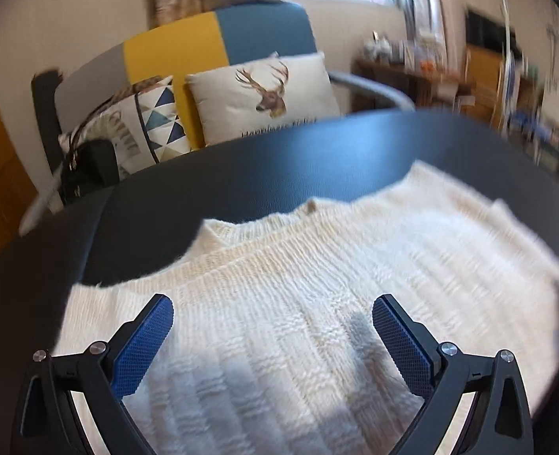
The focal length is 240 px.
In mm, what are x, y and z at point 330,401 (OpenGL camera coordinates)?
(26, -85, -95)

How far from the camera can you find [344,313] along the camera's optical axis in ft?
0.440

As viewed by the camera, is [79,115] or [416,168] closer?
[416,168]

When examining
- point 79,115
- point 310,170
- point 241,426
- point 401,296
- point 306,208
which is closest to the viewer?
point 241,426

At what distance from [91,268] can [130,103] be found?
0.659 metres

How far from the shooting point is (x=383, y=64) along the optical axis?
0.953m

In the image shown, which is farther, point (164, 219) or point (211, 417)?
point (164, 219)

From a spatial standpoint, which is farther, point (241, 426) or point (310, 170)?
point (310, 170)

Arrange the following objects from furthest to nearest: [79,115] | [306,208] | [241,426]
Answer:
[79,115] > [306,208] > [241,426]

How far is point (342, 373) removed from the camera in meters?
0.105

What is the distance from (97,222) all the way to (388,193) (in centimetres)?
40.5

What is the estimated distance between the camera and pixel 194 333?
0.136 m

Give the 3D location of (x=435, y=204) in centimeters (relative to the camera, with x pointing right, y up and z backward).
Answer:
(15.3, 2.2, -20.0)

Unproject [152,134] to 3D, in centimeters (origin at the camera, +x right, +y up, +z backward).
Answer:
(-41.9, 30.9, -68.0)

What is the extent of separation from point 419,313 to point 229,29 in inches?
40.59

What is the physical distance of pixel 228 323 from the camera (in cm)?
14.0

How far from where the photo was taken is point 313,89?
771 mm

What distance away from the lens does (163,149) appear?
0.717m

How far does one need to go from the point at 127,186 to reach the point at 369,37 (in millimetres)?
1506

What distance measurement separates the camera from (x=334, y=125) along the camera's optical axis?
41.6cm

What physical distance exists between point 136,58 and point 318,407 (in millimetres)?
1062

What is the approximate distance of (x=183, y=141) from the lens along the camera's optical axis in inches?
29.90

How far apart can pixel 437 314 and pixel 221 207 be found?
9.54 inches
